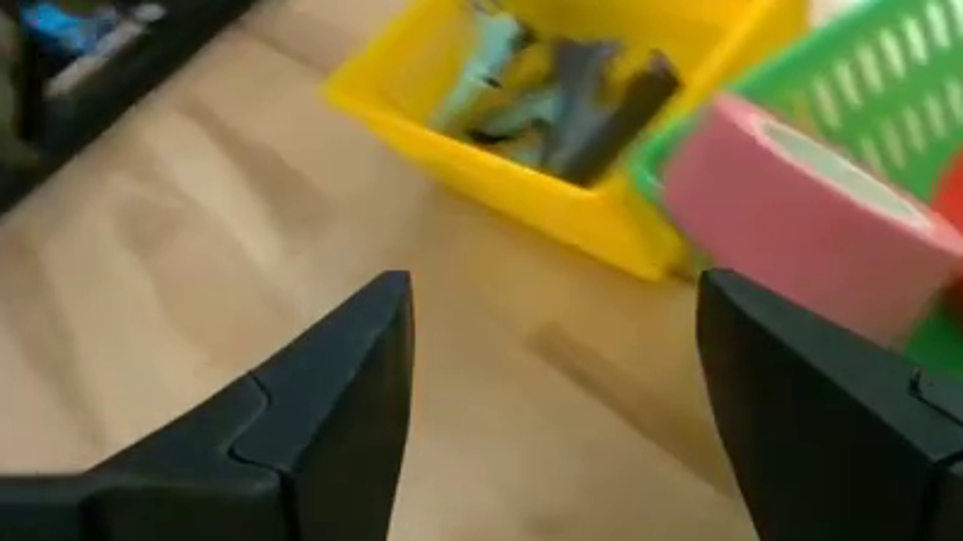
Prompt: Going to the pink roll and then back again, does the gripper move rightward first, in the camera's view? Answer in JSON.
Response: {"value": "yes"}

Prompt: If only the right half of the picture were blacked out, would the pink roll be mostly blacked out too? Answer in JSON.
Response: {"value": "yes"}

